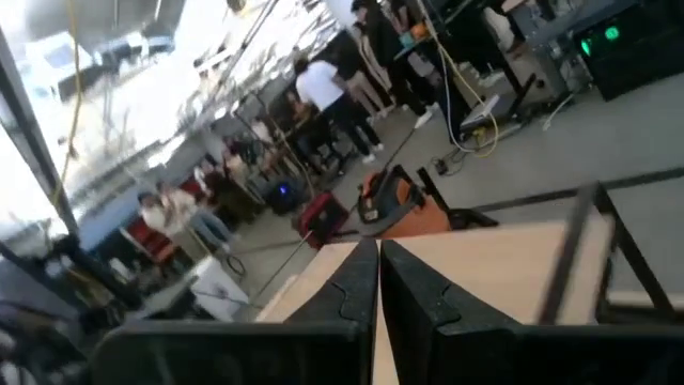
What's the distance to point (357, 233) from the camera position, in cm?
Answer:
296.7 cm
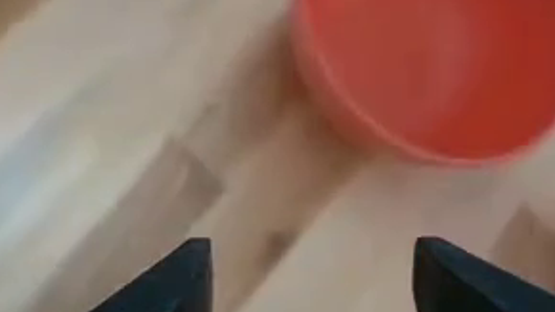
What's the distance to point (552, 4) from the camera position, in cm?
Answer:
32.9 cm
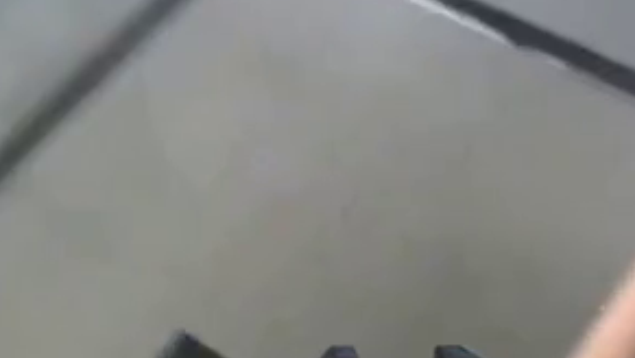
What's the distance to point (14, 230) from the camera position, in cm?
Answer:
151.4 cm
